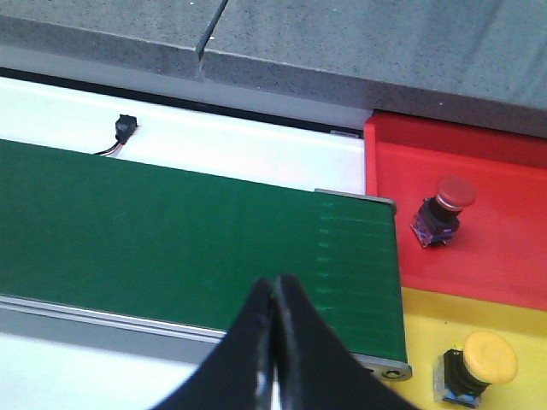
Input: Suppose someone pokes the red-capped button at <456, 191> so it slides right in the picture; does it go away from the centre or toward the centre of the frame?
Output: Away from the centre
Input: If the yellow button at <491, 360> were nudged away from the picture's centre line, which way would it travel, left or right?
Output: Right
